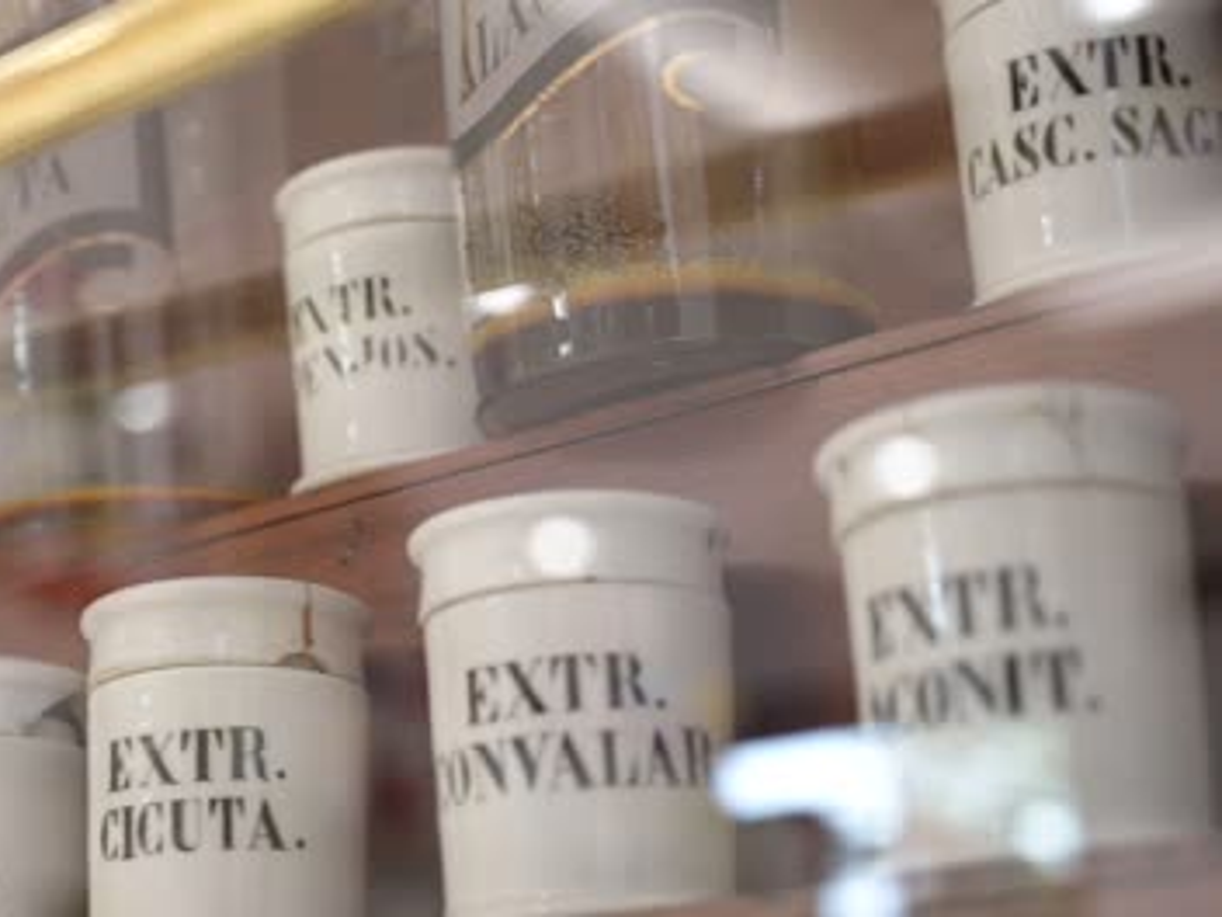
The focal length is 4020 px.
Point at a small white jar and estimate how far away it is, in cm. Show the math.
Pixel: (376, 314)
Endpoints: (373, 154), (380, 467)
Apparent span = sqrt((380 - 373)**2 + (467 - 154)**2) = 313 px
True span ~ 8.5 cm
Depth = focal length * true span / apparent span = 4020 * 8.5 / 313 = 109.2 cm
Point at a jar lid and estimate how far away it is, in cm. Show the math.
Pixel: (998, 446)
Endpoints: (817, 467), (1178, 425)
Apparent span = sqrt((1178 - 817)**2 + (467 - 425)**2) = 363 px
True span ~ 8.1 cm
Depth = focal length * true span / apparent span = 4020 * 8.1 / 363 = 89.7 cm
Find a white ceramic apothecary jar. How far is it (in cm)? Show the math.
Pixel: (1029, 595)
Endpoints: (935, 397), (1147, 838)
Apparent span = sqrt((1147 - 935)**2 + (838 - 397)**2) = 489 px
True span ~ 10.8 cm
Depth = focal length * true span / apparent span = 4020 * 10.8 / 489 = 88.8 cm
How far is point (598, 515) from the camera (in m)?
0.96
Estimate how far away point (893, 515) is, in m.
0.90
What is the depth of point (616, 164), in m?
1.03
